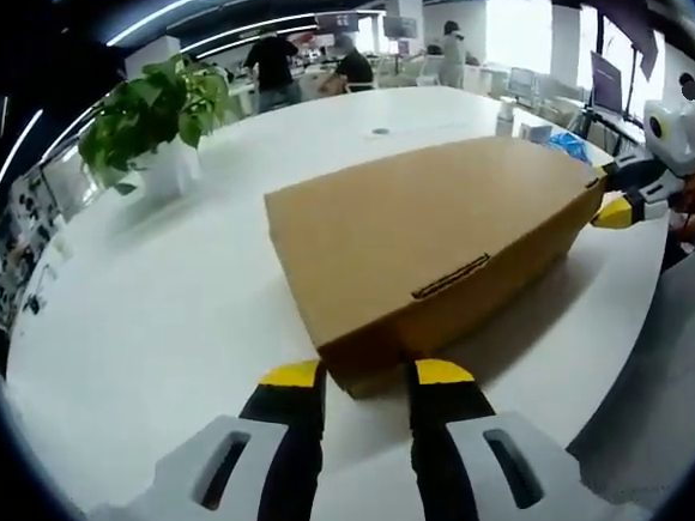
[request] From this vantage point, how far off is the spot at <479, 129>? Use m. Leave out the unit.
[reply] 0.50
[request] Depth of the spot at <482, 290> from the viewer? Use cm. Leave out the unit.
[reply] 11
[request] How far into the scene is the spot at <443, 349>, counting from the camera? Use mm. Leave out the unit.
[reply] 182
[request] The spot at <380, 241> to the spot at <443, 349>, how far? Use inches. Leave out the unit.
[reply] 5
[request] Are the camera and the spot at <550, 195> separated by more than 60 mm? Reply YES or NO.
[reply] YES
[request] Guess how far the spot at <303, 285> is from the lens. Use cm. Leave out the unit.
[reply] 11
